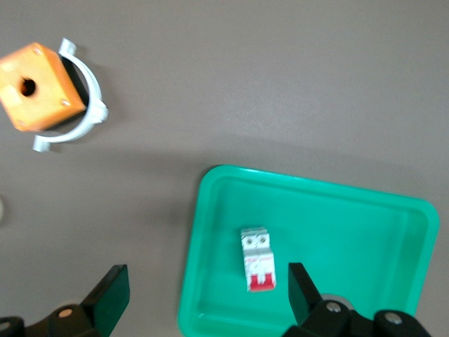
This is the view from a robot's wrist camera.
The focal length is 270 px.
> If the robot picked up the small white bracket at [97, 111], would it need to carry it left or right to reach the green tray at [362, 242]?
right
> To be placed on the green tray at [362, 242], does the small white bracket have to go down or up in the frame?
down
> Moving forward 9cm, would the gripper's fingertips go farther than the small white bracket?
no
